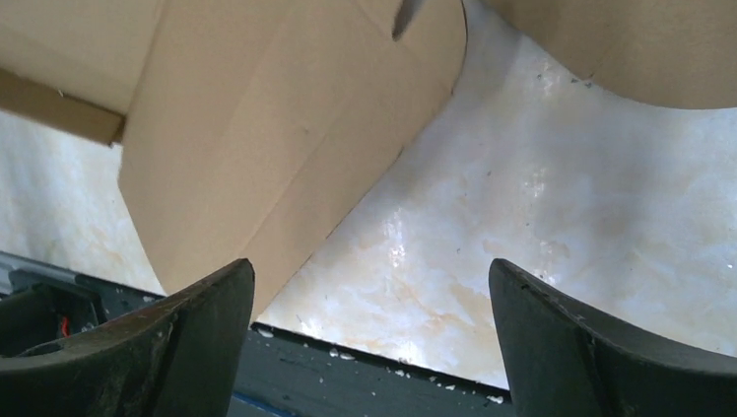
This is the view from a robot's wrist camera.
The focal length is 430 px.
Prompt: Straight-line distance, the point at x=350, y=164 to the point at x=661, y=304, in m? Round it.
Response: 0.15 meters

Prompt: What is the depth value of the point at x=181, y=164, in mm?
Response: 281 millimeters

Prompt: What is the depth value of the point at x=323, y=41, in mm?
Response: 203 millimeters

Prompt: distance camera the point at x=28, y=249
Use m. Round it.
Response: 0.49 meters

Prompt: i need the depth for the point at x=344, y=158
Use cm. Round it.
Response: 22 centimeters

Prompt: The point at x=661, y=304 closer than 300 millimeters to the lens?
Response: Yep

